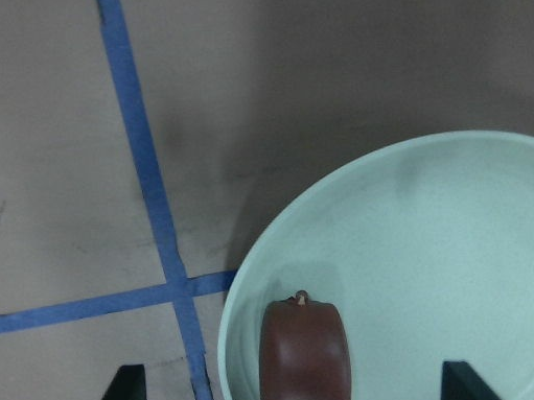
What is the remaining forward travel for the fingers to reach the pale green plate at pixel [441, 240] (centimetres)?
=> 6.6 cm
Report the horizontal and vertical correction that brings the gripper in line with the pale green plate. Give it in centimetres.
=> right 7.5 cm, then up 3.2 cm
